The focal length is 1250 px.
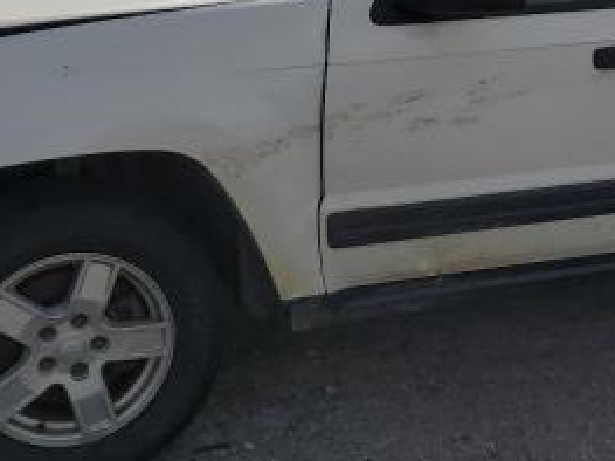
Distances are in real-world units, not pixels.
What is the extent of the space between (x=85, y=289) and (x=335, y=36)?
2.98 ft

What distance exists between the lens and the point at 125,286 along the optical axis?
10.9 feet

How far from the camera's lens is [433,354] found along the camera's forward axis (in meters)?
4.16

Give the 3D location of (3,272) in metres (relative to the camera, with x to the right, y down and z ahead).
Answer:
(-0.73, 0.10, 3.06)

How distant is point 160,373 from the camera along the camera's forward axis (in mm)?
3347

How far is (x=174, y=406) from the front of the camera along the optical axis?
3.37 m

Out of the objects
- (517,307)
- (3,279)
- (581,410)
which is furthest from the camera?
(517,307)

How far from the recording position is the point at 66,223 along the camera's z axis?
10.1ft

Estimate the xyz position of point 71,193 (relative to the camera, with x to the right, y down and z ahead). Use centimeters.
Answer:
(-59, -10, 316)

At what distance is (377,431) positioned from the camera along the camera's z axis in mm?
3670

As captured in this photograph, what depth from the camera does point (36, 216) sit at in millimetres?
3073

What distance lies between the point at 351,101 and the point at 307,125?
14 centimetres

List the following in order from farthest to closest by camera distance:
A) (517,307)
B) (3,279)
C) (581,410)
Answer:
(517,307)
(581,410)
(3,279)

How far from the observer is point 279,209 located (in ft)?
10.8

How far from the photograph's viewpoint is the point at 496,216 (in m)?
3.55

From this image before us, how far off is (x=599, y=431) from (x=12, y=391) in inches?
66.0

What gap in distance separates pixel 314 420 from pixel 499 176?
90 centimetres

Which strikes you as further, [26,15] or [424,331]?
[424,331]

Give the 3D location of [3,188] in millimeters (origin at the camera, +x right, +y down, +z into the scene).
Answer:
(-749, -106, 3118)

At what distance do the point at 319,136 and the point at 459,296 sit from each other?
0.69 metres

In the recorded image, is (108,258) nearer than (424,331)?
Yes

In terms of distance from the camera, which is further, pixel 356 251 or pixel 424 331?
pixel 424 331

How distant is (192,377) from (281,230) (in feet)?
1.49
